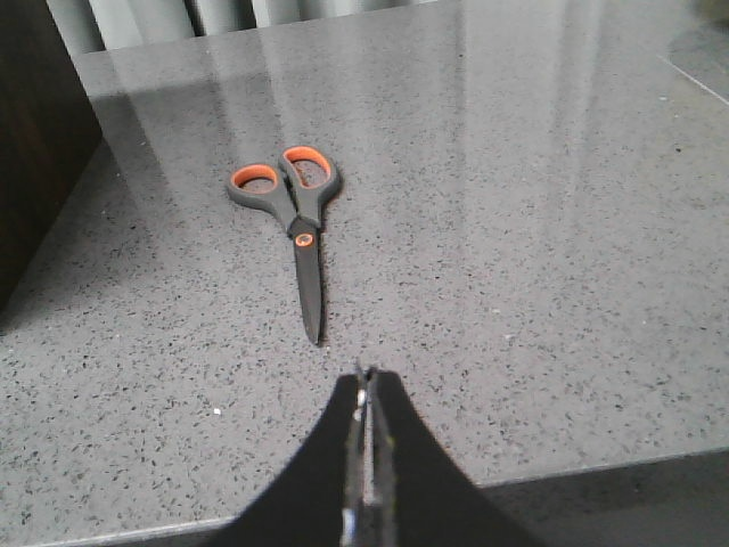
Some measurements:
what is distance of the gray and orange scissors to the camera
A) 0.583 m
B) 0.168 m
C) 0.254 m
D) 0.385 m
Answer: D
